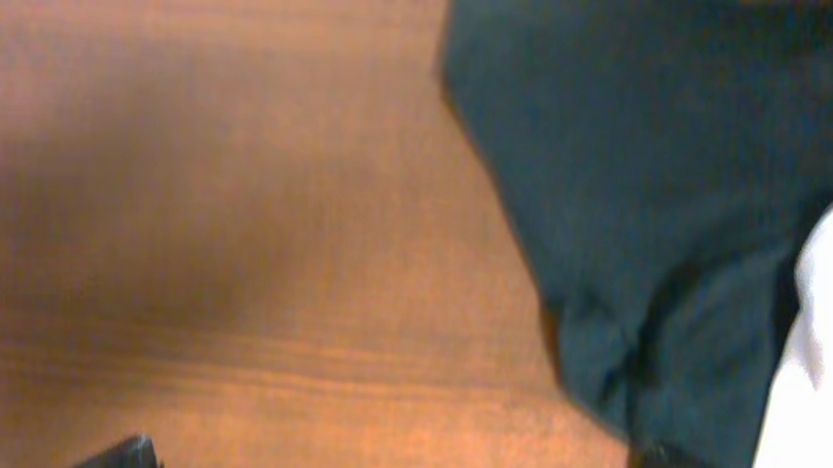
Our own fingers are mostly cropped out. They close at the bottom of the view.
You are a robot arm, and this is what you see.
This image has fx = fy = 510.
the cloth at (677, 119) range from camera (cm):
39
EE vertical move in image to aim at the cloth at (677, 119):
up
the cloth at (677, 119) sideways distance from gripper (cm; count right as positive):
+21
